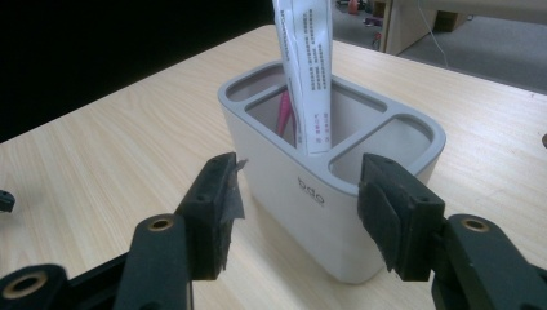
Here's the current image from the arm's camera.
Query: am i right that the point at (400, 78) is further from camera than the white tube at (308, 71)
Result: yep
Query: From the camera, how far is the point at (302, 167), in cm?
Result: Depth: 15.0 cm.
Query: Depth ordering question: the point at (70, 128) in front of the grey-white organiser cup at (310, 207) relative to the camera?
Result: nope
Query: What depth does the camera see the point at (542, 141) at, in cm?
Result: It's 28.7 cm away.
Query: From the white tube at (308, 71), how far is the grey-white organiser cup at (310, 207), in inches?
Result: Roughly 3.5 in in a straight line.
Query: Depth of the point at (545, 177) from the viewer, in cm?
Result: Depth: 25.5 cm.
